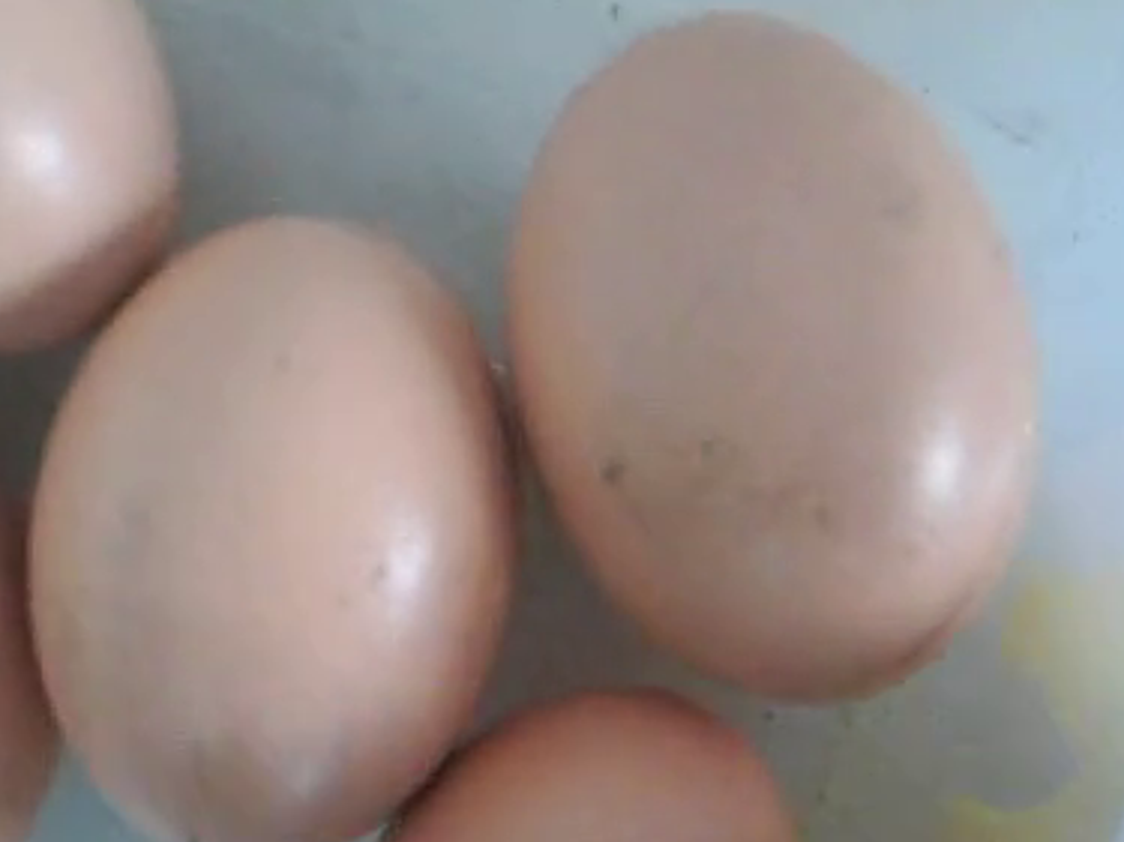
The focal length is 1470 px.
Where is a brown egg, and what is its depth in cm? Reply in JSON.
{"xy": [771, 337], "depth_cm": 10.3}
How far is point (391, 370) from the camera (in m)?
0.111
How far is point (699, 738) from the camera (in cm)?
12.5
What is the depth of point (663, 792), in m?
0.118
